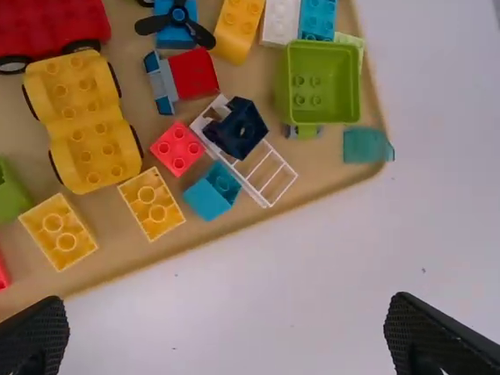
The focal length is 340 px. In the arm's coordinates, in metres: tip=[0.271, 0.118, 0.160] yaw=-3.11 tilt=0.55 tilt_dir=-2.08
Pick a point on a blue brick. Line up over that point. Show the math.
Blue brick: pixel (212, 197)
Where the gripper would land: (159, 236)
Error right in the picture ≈ 0.040 m
Error up in the picture ≈ 0.031 m
Picture right, in the arm's axes = (cos(yaw), sin(yaw)) = (cos(-3.11), sin(-3.11)) = (-1.000, -0.032)
Picture up, in the arm's axes = (-sin(yaw), cos(yaw)) = (0.032, -1.000)
Move = error right × picture right + error up × picture up = 0.040 × (-1.000, -0.032) + 0.031 × (0.032, -1.000) = (-0.039, -0.032) m
Goal = tip + move = (0.271, 0.118) + (-0.039, -0.032) = (0.232, 0.086) m
Length of the move = √((-0.039)² + (-0.032)²) = 0.050 m
Already lined up (within 0.02 m)? 0.050 ≥ 0.02, so no
